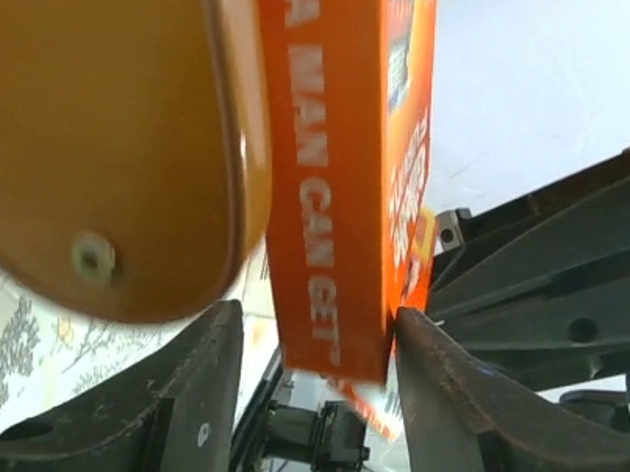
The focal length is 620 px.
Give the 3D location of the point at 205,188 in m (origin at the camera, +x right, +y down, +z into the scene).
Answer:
(-0.012, -0.005, 0.067)

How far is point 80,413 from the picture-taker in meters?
0.08

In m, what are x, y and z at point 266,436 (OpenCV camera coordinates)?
(-0.056, 0.232, 0.706)

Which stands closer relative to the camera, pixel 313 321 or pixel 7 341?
pixel 313 321

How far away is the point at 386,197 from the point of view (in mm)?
114

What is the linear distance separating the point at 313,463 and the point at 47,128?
2.228ft

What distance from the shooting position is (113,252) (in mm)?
76

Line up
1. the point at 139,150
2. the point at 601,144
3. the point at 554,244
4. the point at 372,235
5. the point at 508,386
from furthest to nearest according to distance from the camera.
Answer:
the point at 601,144 → the point at 554,244 → the point at 372,235 → the point at 508,386 → the point at 139,150

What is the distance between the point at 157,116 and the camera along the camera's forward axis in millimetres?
63

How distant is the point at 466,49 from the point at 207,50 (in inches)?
29.60

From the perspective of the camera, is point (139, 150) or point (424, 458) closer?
point (139, 150)

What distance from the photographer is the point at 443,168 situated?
2.724 ft

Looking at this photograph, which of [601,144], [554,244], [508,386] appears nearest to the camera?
[508,386]

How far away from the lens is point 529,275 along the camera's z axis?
7.55 inches

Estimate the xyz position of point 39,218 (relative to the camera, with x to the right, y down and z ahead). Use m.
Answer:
(-0.034, -0.002, 0.075)

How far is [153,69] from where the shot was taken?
0.06m

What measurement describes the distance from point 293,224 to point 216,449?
4.7cm

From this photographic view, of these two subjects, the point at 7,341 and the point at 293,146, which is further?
the point at 7,341

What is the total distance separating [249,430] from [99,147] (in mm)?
644

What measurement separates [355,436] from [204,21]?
66.6cm

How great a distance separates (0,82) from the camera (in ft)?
0.21

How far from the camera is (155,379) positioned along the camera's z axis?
94mm

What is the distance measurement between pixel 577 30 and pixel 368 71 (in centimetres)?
71.7
